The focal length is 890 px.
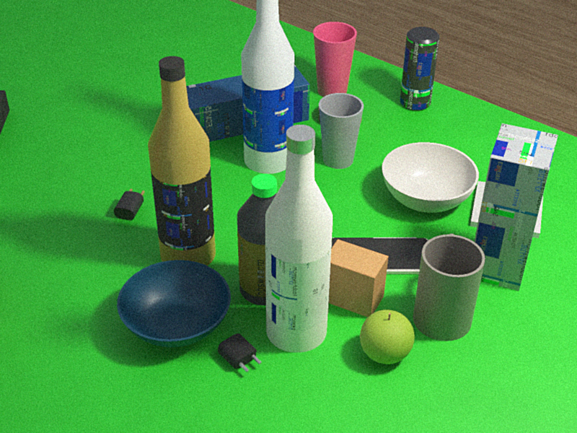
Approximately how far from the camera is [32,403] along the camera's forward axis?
1.034m

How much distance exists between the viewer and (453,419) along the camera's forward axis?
40.21 inches

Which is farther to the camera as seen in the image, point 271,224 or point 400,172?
point 400,172

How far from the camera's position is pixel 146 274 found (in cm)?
114.6

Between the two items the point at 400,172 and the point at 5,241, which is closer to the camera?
the point at 5,241

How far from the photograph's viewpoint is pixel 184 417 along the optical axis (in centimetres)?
102.0

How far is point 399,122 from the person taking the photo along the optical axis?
4.860ft

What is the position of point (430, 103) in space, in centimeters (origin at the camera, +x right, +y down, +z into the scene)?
(24.0, -19.1, 151.0)

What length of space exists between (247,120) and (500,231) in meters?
0.415

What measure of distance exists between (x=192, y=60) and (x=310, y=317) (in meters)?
0.727

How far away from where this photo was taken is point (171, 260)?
115.6 cm

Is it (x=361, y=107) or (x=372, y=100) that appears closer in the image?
(x=361, y=107)

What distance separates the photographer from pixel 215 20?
1.746m

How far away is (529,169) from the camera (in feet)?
3.479

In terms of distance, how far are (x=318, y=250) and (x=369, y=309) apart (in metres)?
0.172

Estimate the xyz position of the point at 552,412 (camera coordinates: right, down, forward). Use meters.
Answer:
(0.305, 0.226, 1.030)

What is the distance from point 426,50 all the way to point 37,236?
2.194 ft
